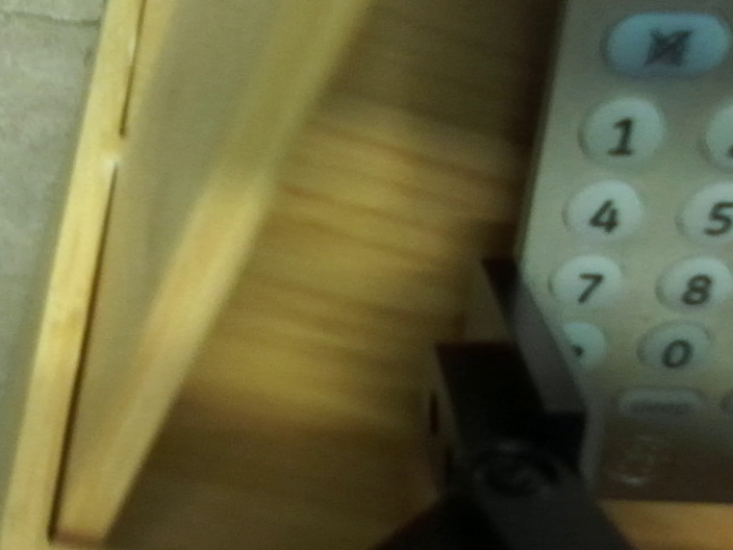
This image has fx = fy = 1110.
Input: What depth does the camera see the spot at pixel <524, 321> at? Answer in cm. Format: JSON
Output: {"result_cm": 13.9}
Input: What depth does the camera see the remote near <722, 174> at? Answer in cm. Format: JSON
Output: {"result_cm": 14.4}
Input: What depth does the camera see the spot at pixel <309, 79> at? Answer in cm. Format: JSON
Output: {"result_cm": 9.2}
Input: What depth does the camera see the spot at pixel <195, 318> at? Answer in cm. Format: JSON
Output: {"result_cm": 11.1}
